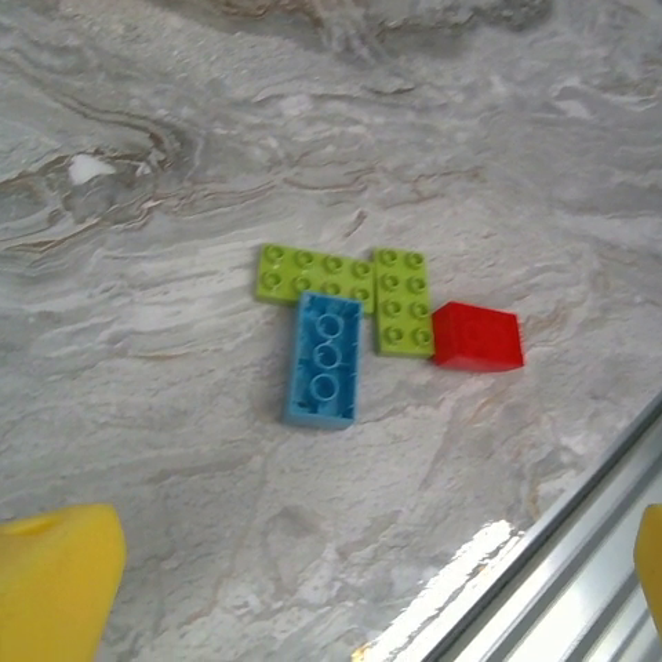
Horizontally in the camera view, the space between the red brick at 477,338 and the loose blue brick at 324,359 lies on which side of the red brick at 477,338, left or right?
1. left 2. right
1. left
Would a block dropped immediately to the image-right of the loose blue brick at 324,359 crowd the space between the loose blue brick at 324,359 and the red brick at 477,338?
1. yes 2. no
1. yes
